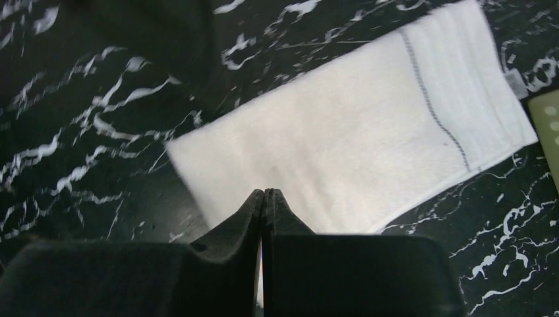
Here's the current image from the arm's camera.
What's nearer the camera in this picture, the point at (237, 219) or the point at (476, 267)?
the point at (237, 219)
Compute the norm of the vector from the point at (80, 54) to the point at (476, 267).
417 mm
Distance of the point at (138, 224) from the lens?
249 mm
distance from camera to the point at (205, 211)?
244 mm
